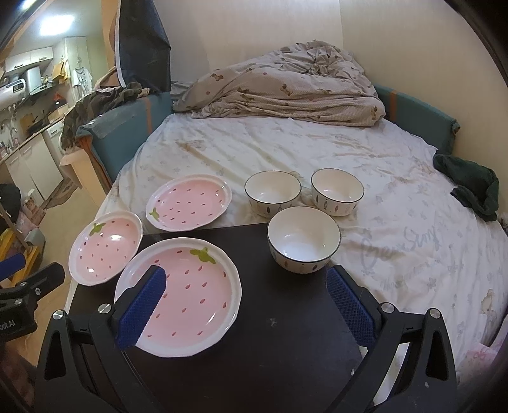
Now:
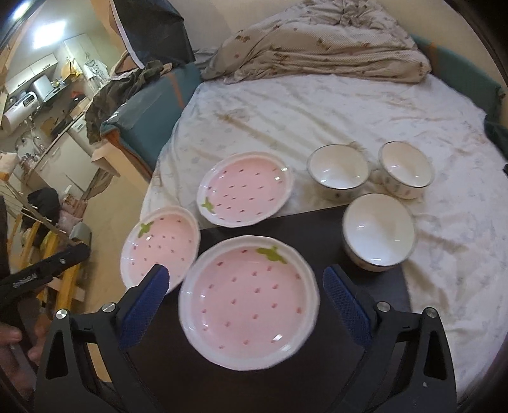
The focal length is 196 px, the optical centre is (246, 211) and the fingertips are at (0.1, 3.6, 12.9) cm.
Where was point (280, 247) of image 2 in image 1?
[211, 248]
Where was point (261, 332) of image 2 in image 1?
[188, 324]
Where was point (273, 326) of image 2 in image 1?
[199, 319]
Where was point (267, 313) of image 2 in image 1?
[195, 307]
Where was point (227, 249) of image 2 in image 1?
[164, 249]
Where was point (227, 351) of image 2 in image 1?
[155, 340]
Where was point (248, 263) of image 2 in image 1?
[181, 262]
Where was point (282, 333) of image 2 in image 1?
[207, 325]
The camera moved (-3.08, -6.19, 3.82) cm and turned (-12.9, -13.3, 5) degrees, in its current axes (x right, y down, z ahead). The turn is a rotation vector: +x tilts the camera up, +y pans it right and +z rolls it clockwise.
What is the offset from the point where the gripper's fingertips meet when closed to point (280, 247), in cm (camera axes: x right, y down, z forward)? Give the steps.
Same point in image 1: (211, 248)
Lens distortion: small
Corrected for the turn = (211, 248) rotated by (12.9, 13.3, -5) degrees = (259, 204)
Parallax in y = 204 - 247 = -43 px
Pixels from centre = 204 - 211 = -7 px
Depth = (focal length * move down - pixels from centre * move ahead) / parallax = (196 * (-6.19) - (-7) * 3.82) / (-43) = (-1213.24 - (-26.74)) / (-43) = -1186.5 / (-43) = 27.6 cm
Right of the camera ~ 4.9 cm
Down from the camera ~ 5.1 cm
From the fingertips = (right, down, depth) - fingertips = (4.9, 5.1, 27.6) - (0.1, 3.6, 12.9) = (4.8, 1.5, 14.7) cm
Is that point where the fingertips would close? no
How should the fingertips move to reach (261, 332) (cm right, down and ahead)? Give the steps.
Same point in image 1: (188, 324)
Lens distortion: large, but it mostly cancels out here
Corrected for the turn = (188, 324) rotated by (12.9, 13.3, -5) degrees = (245, 271)
Parallax in y = 271 - 332 = -61 px
Pixels from centre = 271 - 211 = 60 px
Depth = (focal length * move down - pixels from centre * move ahead) / parallax = (196 * (-6.19) - 60 * 3.82) / (-61) = (-1213.24 - 229.2) / (-61) = -1442.44 / (-61) = 23.6 cm
Right of the camera ~ 2.2 cm
Down from the camera ~ 16.9 cm
From the fingertips = (right, down, depth) - fingertips = (2.2, 16.9, 23.6) - (0.1, 3.6, 12.9) = (2.1, 13.3, 10.7) cm
Is that point where the fingertips would close? no
